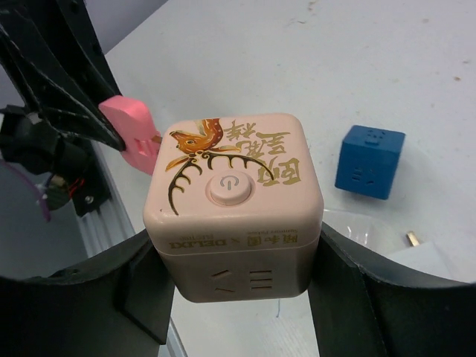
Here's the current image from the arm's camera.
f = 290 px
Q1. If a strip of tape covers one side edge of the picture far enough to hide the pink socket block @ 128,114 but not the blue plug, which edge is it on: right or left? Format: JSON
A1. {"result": "left"}

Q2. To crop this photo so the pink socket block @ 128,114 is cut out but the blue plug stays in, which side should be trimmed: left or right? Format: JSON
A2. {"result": "left"}

